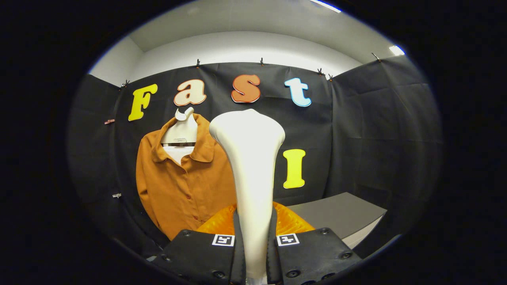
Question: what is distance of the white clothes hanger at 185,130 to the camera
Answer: 14.9 inches

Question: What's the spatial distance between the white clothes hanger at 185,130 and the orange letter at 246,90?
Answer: 23.2 inches

